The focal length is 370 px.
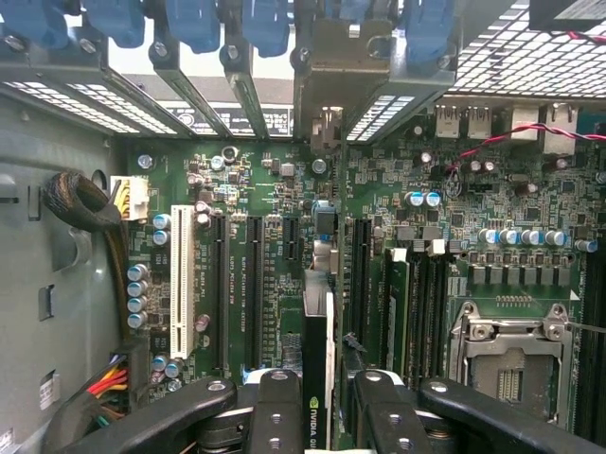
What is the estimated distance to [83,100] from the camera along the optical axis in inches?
5.44

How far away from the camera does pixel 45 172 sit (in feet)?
0.507

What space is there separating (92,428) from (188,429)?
0.407ft

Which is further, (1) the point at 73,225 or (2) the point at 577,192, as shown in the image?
(2) the point at 577,192

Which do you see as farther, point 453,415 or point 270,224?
point 270,224

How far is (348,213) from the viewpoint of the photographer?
8.62 inches

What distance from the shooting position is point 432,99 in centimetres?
12.9

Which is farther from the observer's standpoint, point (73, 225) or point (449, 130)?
point (449, 130)

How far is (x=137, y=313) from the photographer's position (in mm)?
214

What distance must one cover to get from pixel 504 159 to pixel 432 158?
0.143 feet

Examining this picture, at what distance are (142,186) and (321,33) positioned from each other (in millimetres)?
142

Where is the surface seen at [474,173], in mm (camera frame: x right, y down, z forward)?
(101, -34, 216)

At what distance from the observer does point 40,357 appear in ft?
0.509

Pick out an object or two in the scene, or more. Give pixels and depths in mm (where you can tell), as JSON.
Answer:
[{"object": "gpu", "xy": [316, 350]}, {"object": "motherboard", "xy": [237, 190], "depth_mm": 216}]

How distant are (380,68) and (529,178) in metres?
0.162

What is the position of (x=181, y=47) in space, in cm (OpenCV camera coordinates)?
(-3.4, -5.2, 10.4)

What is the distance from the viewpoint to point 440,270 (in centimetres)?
21.9

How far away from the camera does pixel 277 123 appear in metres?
0.214
